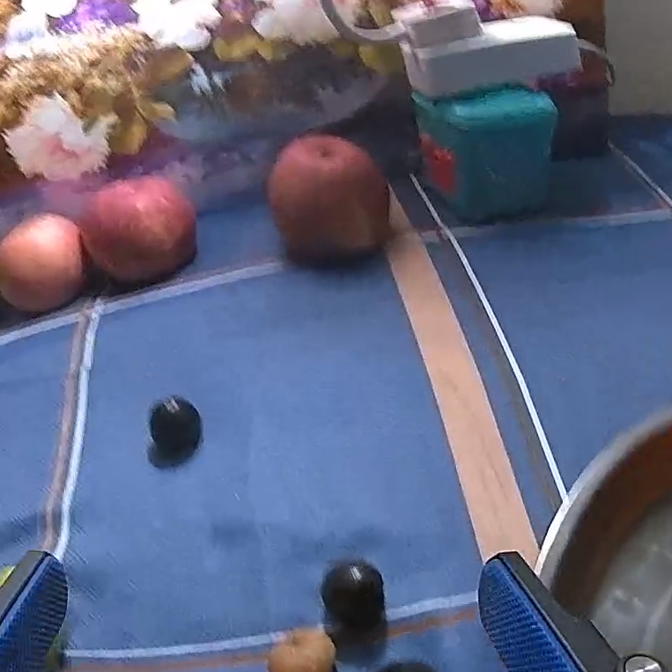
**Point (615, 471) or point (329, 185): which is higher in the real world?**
Point (329, 185)

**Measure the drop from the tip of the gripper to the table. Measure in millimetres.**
About 89 mm

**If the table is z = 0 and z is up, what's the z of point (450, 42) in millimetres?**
About 117 mm

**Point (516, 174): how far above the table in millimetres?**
About 32 mm

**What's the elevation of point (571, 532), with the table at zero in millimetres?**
About 31 mm

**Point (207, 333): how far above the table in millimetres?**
About 0 mm

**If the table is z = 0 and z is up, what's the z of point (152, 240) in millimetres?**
About 32 mm

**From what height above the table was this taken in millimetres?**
About 212 mm

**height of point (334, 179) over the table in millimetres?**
About 55 mm

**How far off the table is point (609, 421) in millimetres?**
About 0 mm

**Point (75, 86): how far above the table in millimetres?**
About 124 mm

